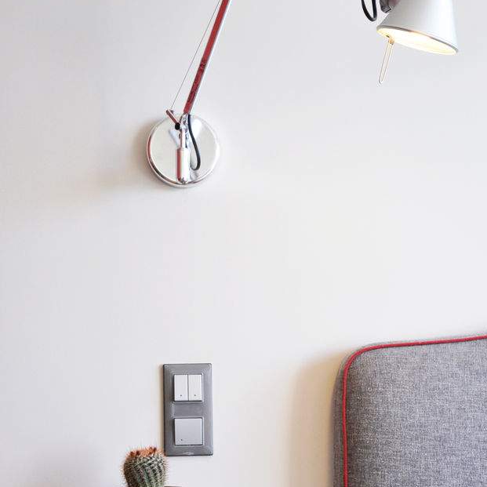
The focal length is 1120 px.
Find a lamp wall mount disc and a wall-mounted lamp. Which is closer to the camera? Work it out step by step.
Lamp wall mount disc: pixel (170, 147), depth ≈ 191.2 cm
Wall-mounted lamp: pixel (401, 23), depth ≈ 162.3 cm
Comparison: 162.3 < 191.2
Answer: wall-mounted lamp
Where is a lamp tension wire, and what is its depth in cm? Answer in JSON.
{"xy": [198, 47], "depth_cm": 194.7}
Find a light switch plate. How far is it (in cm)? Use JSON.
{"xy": [187, 408], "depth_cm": 188.8}
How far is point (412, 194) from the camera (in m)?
1.962
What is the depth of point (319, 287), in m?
1.937
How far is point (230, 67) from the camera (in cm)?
195.4
